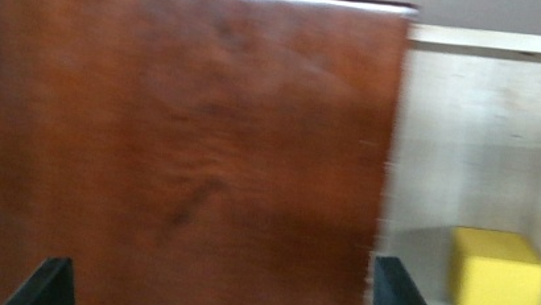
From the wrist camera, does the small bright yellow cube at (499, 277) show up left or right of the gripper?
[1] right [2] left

[1] right

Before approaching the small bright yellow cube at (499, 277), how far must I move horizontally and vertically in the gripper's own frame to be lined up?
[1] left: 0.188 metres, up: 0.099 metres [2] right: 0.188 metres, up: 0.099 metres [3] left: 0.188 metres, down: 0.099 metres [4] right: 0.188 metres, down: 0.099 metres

[4] right: 0.188 metres, down: 0.099 metres

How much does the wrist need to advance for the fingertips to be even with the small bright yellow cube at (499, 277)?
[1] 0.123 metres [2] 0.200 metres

[2] 0.200 metres

